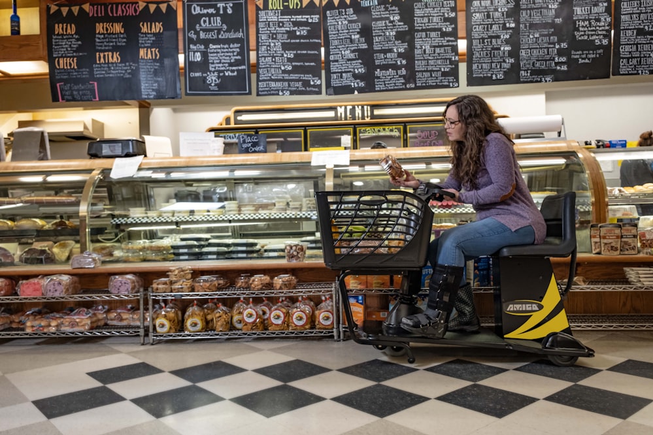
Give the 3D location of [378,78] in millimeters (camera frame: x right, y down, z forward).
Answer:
(411, -1092, 4207)

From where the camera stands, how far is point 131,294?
3354 millimetres

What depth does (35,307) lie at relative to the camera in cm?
367

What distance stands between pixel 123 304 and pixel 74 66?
206 centimetres

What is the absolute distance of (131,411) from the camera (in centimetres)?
220

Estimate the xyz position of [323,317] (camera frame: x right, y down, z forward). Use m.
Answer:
(-0.02, 0.62, 3.34)

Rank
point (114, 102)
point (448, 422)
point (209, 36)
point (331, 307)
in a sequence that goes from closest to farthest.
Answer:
point (448, 422) → point (331, 307) → point (209, 36) → point (114, 102)

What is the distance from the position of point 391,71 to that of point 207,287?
86.2 inches

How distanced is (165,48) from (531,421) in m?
3.75

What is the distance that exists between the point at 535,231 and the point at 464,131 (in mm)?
617

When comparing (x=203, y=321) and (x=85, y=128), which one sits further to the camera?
(x=85, y=128)

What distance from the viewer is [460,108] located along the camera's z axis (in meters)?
2.74

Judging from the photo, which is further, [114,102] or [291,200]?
[114,102]

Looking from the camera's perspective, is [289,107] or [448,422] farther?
[289,107]

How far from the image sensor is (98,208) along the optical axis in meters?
3.64

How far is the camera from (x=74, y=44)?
4.38 m

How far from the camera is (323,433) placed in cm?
193

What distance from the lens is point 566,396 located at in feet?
7.37

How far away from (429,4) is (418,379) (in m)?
2.97

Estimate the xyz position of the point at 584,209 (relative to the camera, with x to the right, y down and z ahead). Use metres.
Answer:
(1.64, -0.05, 3.40)

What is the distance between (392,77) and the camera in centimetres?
420

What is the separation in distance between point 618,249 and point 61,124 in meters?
6.41

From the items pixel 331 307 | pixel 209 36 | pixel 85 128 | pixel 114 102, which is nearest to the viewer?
pixel 331 307
